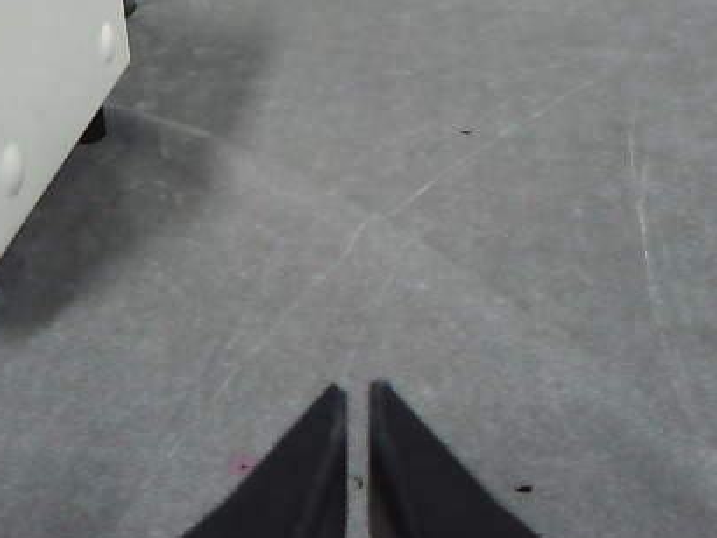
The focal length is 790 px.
Input: Between the surface at 21,496 and the surface at 447,69, how far is it?
Output: 37.5 centimeters or so.
Input: depth from camera for the surface at 32,127
Output: The surface at 32,127 sits about 29.9 centimeters away.
Input: Is it the surface at 239,514 or the surface at 21,496 that's closer to the camera?
Output: Going with the surface at 239,514.
